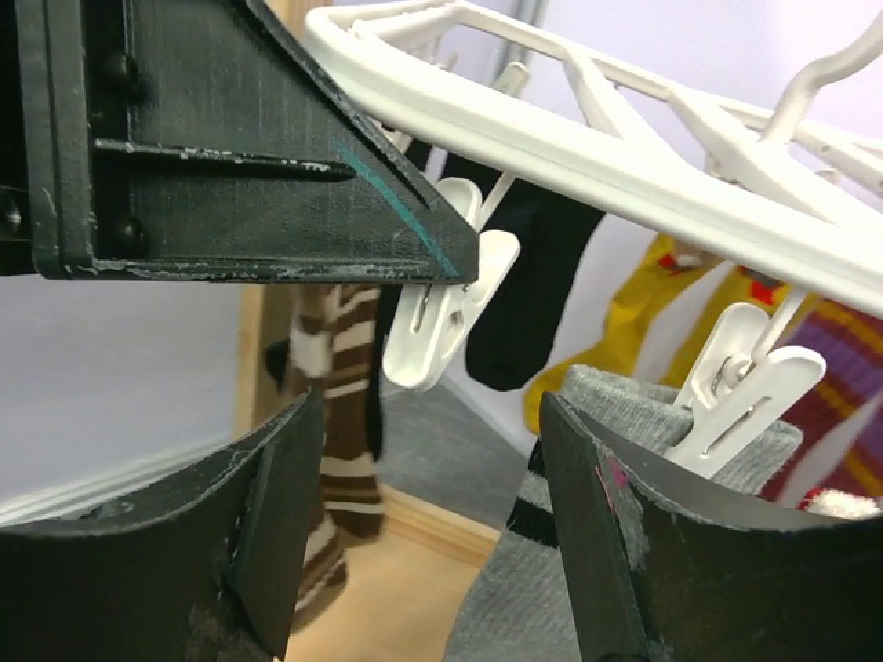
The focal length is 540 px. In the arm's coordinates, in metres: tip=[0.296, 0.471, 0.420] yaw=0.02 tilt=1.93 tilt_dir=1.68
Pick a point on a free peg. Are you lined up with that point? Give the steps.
Free peg: at (442, 317)
Spot straight below the gripper: (432, 407)
Gap right in the image: about -0.004 m
Gap up in the image: about -0.005 m (as if seen from straight overhead; perspective puts the point's pixel above the landing spot)
Image right, in the arm's axes = (cos(yaw), sin(yaw)) = (cos(0.02), sin(0.02)) = (1.000, 0.020)
Image up, in the arm's axes = (-sin(yaw), cos(yaw)) = (-0.020, 1.000)
Move = gap right * image right + gap up * image up = -0.004 * (1.000, 0.020) + (-0.005) * (-0.020, 1.000) = (-0.004, -0.005) m
New position = tip + move = (0.296, 0.471) + (-0.004, -0.005) = (0.292, 0.466) m
Length of the move = sqrt((-0.004)^2 + (-0.005)^2) = 0.006 m
Lined up (within 0.02 m)? 0.006 < 0.02, so yes
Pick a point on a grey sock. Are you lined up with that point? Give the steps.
Grey sock: at (552, 579)
Spot straight below the gripper: (432, 407)
Gap right in the image: about 0.056 m
Gap up in the image: about 0.000 m
Image right, in the arm's axes = (cos(yaw), sin(yaw)) = (cos(0.02), sin(0.02)) = (1.000, 0.020)
Image up, in the arm's axes = (-sin(yaw), cos(yaw)) = (-0.020, 1.000)
Move = gap right * image right + gap up * image up = 0.056 * (1.000, 0.020) + 0.000 * (-0.020, 1.000) = (0.056, 0.001) m
New position = tip + move = (0.296, 0.471) + (0.056, 0.001) = (0.352, 0.472) m
Length of the move = sqrt(0.056^2 + 0.001^2) = 0.056 m
Lined up (within 0.02 m)? 0.056 >= 0.02, so no
